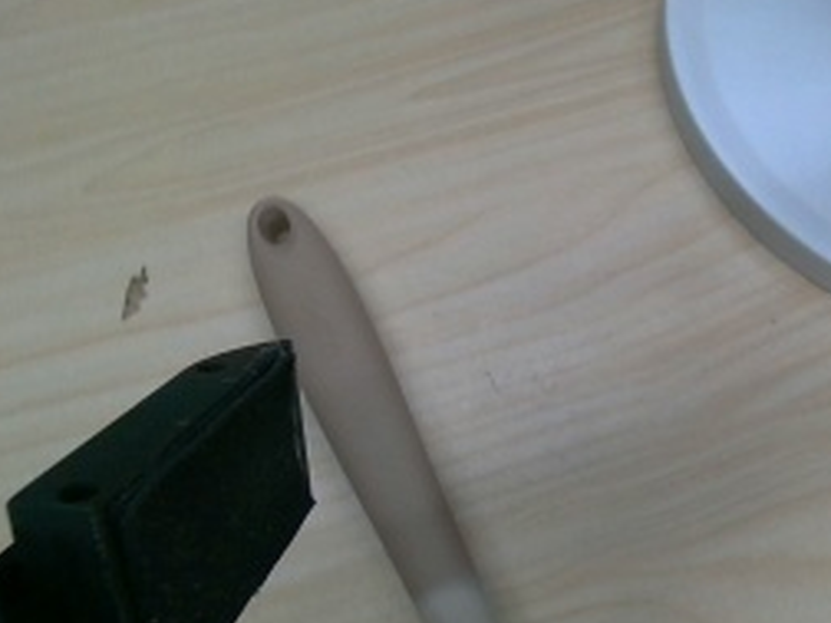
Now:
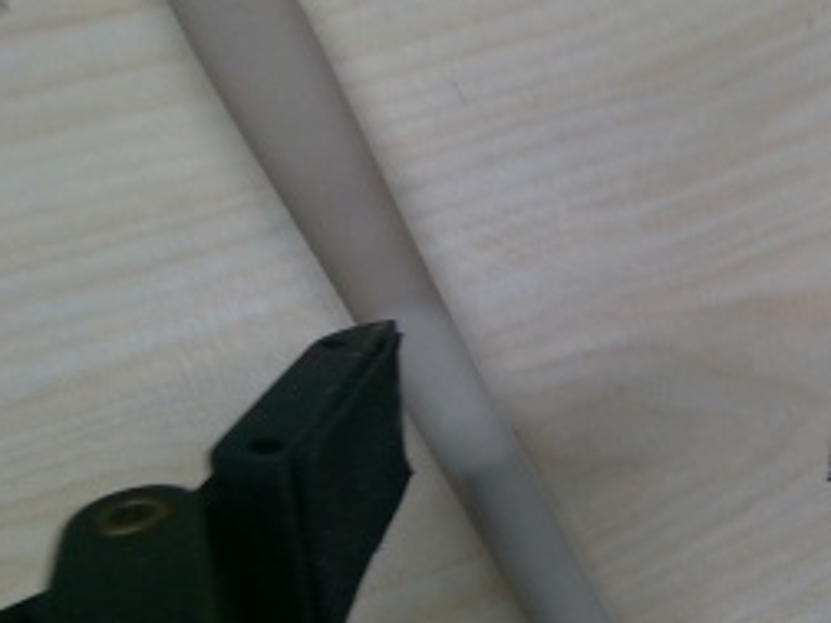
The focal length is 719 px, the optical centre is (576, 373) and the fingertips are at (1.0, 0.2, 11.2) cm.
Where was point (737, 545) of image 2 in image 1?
out of view
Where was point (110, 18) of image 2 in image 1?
[217, 316]
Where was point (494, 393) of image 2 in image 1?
out of view
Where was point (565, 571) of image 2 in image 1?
out of view
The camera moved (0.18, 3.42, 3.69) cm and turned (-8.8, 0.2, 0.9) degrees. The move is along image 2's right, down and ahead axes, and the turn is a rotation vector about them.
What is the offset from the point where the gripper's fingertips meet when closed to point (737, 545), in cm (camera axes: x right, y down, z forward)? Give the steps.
Match in image 1: out of view, so can't triangulate
Depth ≈ 14.2 cm
Right of the camera = (x − centre x) × depth ÷ focal length = (737 − 576) × 14.2 ÷ 719 = 3.2 cm
Down from the camera = (y − centre y) × depth ÷ focal length = (545 − 373) × 14.2 ÷ 719 = 3.4 cm
Offset = (right, down, depth) − fingertips = (3.2, 3.4, 14.2) − (1.0, 0.2, 11.2) = (2.2, 3.2, 3.0) cm
Between the fingers? no
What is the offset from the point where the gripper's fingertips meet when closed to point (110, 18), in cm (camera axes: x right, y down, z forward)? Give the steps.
Match in image 1: (217, 316)
Lens distortion: small
With the camera's turn undone = (217, 316) rotated by (8.8, -0.2, -0.9) degrees = (203, 208)
Disparity in y = 208 − 18 = 190 px
Pixels from centre = 208 − 373 = -165 px
Depth = (focal length × move down − pixels from centre × move ahead) ÷ disparity = (719 × 3.42 − (-165) × 3.69) ÷ 190 = (2458.98 − (-608.85)) ÷ 190 = 3067.83 ÷ 190 = 16.1 cm
Right of the camera = (x − centre x) × depth ÷ focal length = (110 − 576) × 16.1 ÷ 719 = -10.4 cm
Down from the camera = (y − centre y) × depth ÷ focal length = (18 − 373) × 16.1 ÷ 719 = -7.9 cm
Offset = (right, down, depth) − fingertips = (-10.4, -7.9, 16.1) − (1.0, 0.2, 11.2) = (-11.4, -8.1, 4.9) cm
Between the fingers? no
